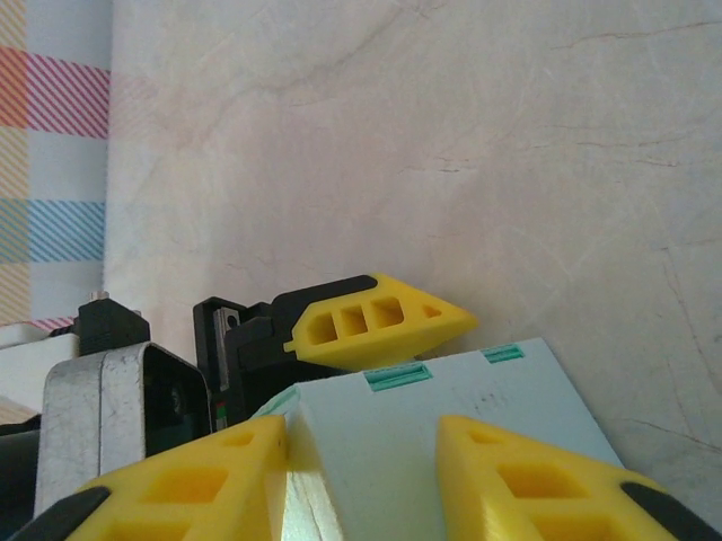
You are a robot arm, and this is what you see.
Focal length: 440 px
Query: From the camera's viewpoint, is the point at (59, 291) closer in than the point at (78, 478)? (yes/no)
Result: no
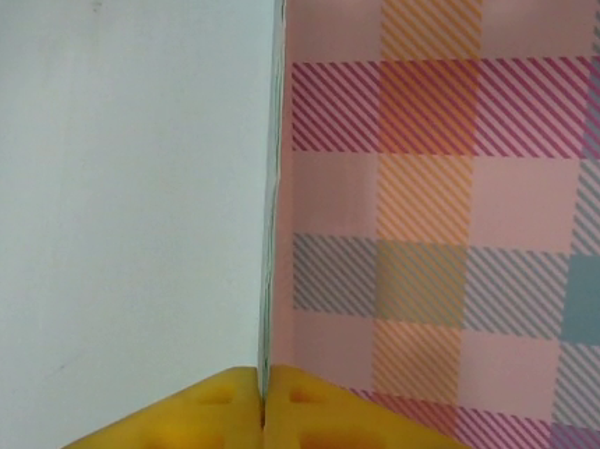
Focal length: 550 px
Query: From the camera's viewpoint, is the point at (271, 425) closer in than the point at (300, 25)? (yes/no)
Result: yes
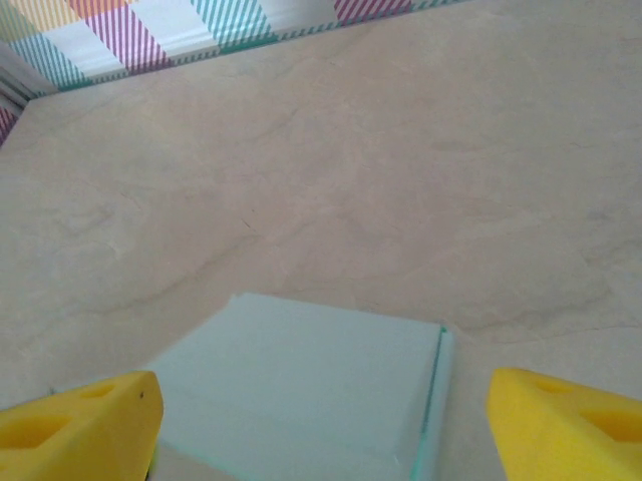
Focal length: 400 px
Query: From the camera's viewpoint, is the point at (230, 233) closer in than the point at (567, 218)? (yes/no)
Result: no
